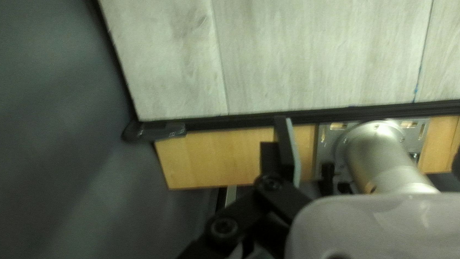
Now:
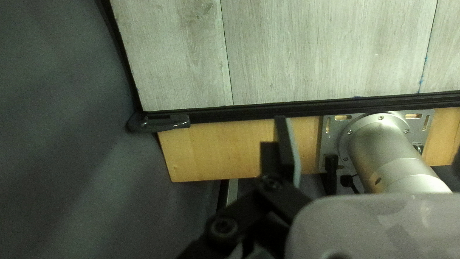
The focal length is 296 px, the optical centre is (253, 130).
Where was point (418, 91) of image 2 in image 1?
[413, 100]
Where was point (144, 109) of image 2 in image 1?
[140, 119]
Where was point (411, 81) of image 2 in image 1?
[406, 91]
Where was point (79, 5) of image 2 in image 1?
[74, 19]
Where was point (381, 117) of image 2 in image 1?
[376, 127]
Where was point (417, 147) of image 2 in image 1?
[413, 155]
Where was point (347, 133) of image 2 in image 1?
[342, 142]
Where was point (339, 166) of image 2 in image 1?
[335, 173]
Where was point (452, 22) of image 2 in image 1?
[446, 33]
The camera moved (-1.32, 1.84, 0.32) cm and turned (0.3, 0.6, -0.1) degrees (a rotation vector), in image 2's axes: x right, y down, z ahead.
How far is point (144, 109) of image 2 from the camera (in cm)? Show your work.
Match in image 1: (140, 119)
Lens distortion: small
Corrected for the turn = (140, 119) rotated by (-0.3, -0.6, 0.1) degrees = (136, 120)
Disparity in y = 120 - 109 = 11 px
Pixels from centre = 120 - 130 = -10 px
Depth = (focal length * move down - pixels from centre * move ahead) / disparity = (296 * 1.84 - (-10) * 0.32) / 11 = (544.64 - (-3.2)) / 11 = 547.84 / 11 = 49.8 cm
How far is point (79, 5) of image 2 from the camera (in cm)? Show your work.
Match in image 1: (74, 19)
Lens distortion: small
Corrected for the turn = (74, 19) rotated by (-0.3, -0.6, 0.1) degrees = (70, 20)
Disparity in y = 20 - 5 = 15 px
Pixels from centre = 20 - 130 = -110 px
Depth = (focal length * move down - pixels from centre * move ahead) / disparity = (296 * 1.84 - (-110) * 0.32) / 15 = (544.64 - (-35.2)) / 15 = 579.84 / 15 = 38.7 cm
